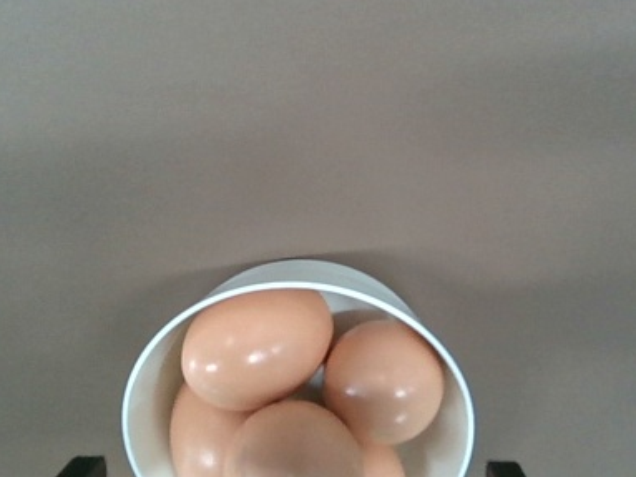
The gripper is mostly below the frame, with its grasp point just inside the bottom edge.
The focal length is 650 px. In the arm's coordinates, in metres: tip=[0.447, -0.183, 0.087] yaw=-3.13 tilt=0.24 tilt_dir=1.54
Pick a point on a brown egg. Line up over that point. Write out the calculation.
Brown egg: pixel (253, 346)
Spot straight below the gripper: (311, 363)
Error right in the picture ≈ -0.018 m
Error up in the picture ≈ 0.010 m
Picture right, in the arm's axes = (cos(yaw), sin(yaw)) = (cos(-3.13), sin(-3.13)) = (-1.000, -0.012)
Picture up, in the arm's axes = (-sin(yaw), cos(yaw)) = (0.012, -1.000)
Move = error right × picture right + error up × picture up = -0.018 × (-1.000, -0.012) + 0.010 × (0.012, -1.000) = (0.018, -0.010) m
Target = tip + move = (0.447, -0.183) + (0.018, -0.010) = (0.465, -0.193) m
Length of the move = √(0.018² + (-0.010)²) = 0.021 m
Lined up before moving (within 0.02 m)? 0.021 ≥ 0.02, so no
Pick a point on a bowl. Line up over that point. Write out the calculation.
Bowl: pixel (434, 457)
Spot straight below the gripper: (311, 363)
Error right in the picture ≈ 0.043 m
Error up in the picture ≈ -0.045 m
Picture right, in the arm's axes = (cos(yaw), sin(yaw)) = (cos(-3.13), sin(-3.13)) = (-1.000, -0.012)
Picture up, in the arm's axes = (-sin(yaw), cos(yaw)) = (0.012, -1.000)
Move = error right × picture right + error up × picture up = 0.043 × (-1.000, -0.012) + (-0.045) × (0.012, -1.000) = (-0.044, 0.044) m
Target = tip + move = (0.447, -0.183) + (-0.044, 0.044) = (0.403, -0.139) m
Length of the move = √((-0.044)² + 0.044²) = 0.062 m
Lined up before moving (within 0.02 m)? 0.062 ≥ 0.02, so no
